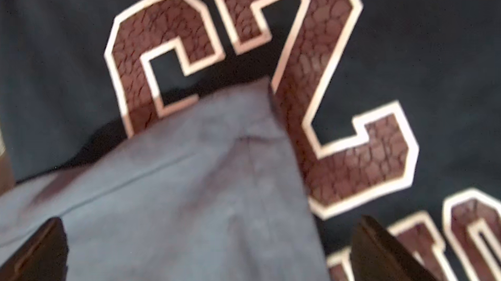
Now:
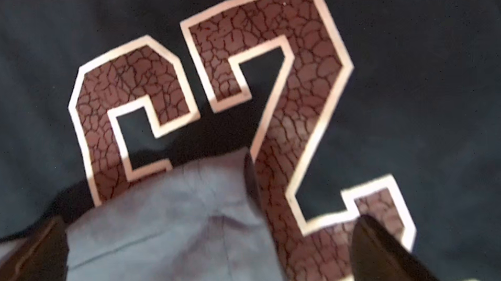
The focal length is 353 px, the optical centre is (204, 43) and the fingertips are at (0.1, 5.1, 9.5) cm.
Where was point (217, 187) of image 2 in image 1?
[244, 109]
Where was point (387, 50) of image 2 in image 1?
out of view
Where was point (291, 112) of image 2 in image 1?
[307, 49]
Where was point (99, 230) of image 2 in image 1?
[136, 152]
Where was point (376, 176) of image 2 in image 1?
[383, 103]
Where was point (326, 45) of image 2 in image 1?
out of view
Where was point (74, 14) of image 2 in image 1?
out of view
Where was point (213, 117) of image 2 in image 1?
[237, 58]
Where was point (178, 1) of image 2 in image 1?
out of view
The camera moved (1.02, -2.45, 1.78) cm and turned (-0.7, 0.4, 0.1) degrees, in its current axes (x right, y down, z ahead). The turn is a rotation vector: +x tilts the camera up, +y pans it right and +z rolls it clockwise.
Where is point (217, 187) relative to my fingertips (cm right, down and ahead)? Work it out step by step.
Same point in image 1: (244, 109)
Lens distortion: small
With the camera's turn undone = (244, 109) rotated by (0.7, -0.4, -0.1) degrees = (242, 104)
Disparity in y = 104 − 187 = -83 px
Pixels from centre = 104 − 43 = 61 px
Depth = (focal length × move down − pixels from centre × move ahead) ÷ disparity = (353 × (-2.45) − 61 × 1.78) ÷ (-83) = (-864.85 − 108.58) ÷ (-83) = -973.43 ÷ (-83) = 11.7 cm
Right of the camera ≈ 0.5 cm
Down from the camera ≈ 4.5 cm
Offset = (right, down, depth) − fingertips = (0.5, 4.5, 11.7) − (0.1, 5.1, 9.5) = (0.4, -0.6, 2.2) cm
Would the fingertips close on that exact spot? no
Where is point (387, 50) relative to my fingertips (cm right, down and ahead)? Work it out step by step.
Same point in image 1: out of view, so can't triangulate
Estimated depth ≈ 13.0 cm
Right of the camera = (x − centre x) × depth ÷ focal length = (387 − 204) × 13.0 ÷ 353 = 6.7 cm
Down from the camera = (y − centre y) × depth ÷ focal length = (50 − 43) × 13.0 ÷ 353 = 0.3 cm
Offset = (right, down, depth) − fingertips = (6.7, 0.3, 13.0) − (0.1, 5.1, 9.5) = (6.6, -4.8, 3.5) cm
Would the fingertips close on that exact spot? no
